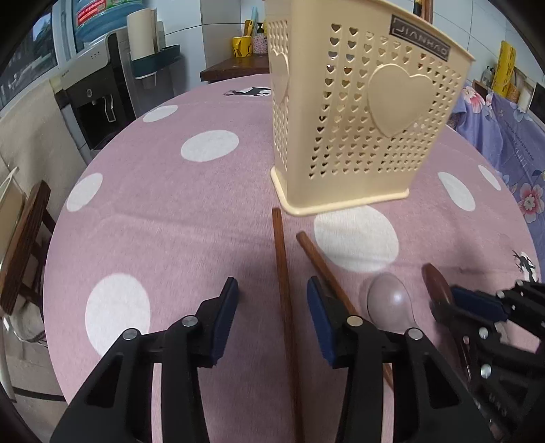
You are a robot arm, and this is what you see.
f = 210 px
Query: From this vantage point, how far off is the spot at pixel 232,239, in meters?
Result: roughly 0.148 m
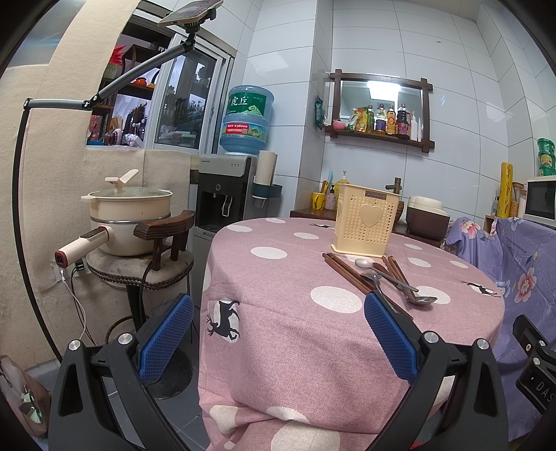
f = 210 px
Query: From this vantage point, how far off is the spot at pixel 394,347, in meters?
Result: roughly 0.072 m
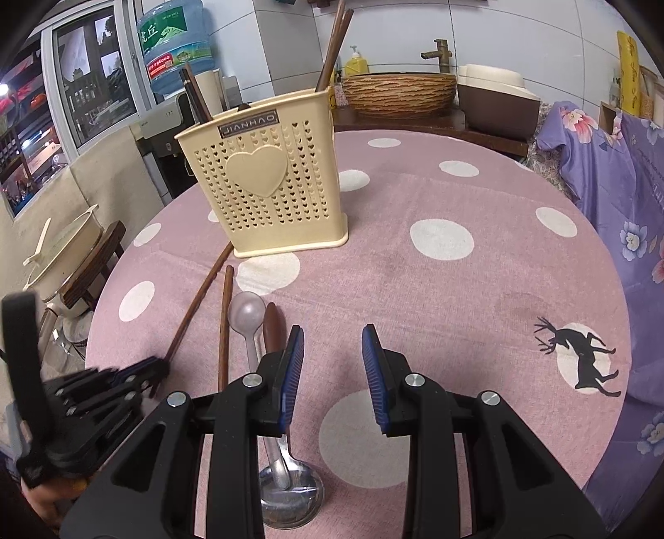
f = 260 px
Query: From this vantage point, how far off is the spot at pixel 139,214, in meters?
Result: roughly 0.809 m
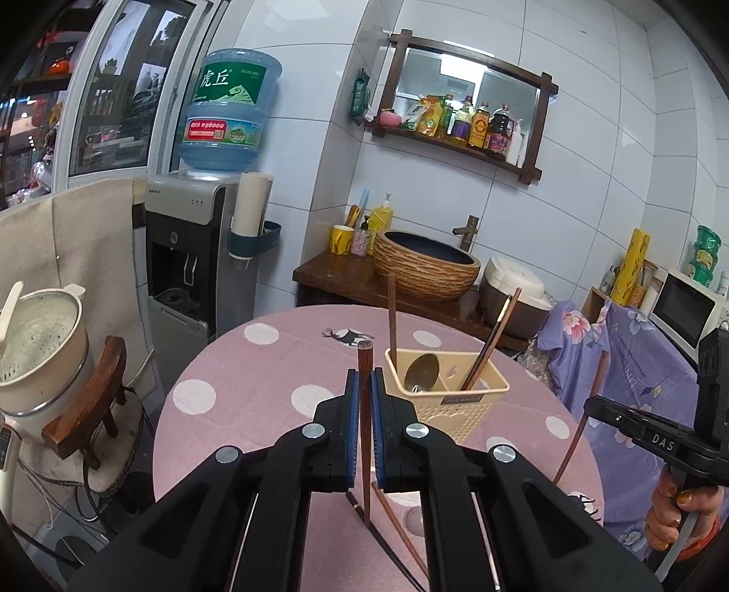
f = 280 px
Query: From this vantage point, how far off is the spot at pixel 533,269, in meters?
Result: roughly 1.123 m
